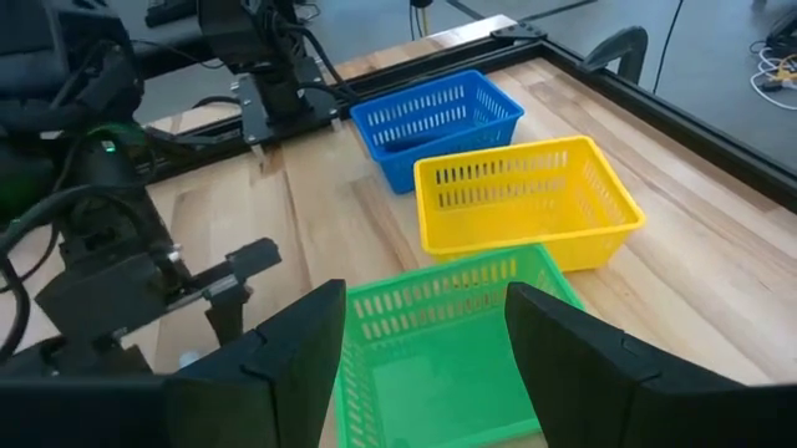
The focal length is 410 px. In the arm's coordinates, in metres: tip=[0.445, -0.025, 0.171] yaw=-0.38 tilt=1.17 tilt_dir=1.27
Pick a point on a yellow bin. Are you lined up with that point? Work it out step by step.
Yellow bin: at (529, 198)
Going straight down, the gripper lands: below the image
Offset right in the image ~ 0.082 m
Offset up in the image ~ 0.222 m
Image right, in the arm's axes = (cos(yaw), sin(yaw)) = (cos(-0.38), sin(-0.38)) = (0.929, -0.371)
Image up, in the arm's axes = (-sin(yaw), cos(yaw)) = (0.371, 0.929)
Move = offset right * image right + offset up * image up = 0.082 * (0.929, -0.371) + 0.222 * (0.371, 0.929) = (0.159, 0.176) m
Goal = tip + move = (0.445, -0.025) + (0.159, 0.176) = (0.604, 0.151) m
Length of the move = sqrt(0.159**2 + 0.176**2) = 0.237 m
Lined up (within 0.02 m)? 0.237 >= 0.02, so no
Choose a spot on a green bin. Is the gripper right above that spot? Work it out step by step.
Green bin: at (436, 361)
Going straight down, the gripper lands: below the image
Offset right in the image ~ -0.015 m
Offset up in the image ~ 0.073 m
Image right, in the arm's axes = (cos(yaw), sin(yaw)) = (cos(-0.38), sin(-0.38)) = (0.929, -0.371)
Image up, in the arm's axes = (-sin(yaw), cos(yaw)) = (0.371, 0.929)
Move = offset right * image right + offset up * image up = -0.015 * (0.929, -0.371) + 0.073 * (0.371, 0.929) = (0.013, 0.073) m
Goal = tip + move = (0.445, -0.025) + (0.013, 0.073) = (0.458, 0.048) m
Length of the move = sqrt(0.013**2 + 0.073**2) = 0.074 m
Lined up (within 0.02 m)? 0.074 >= 0.02, so no
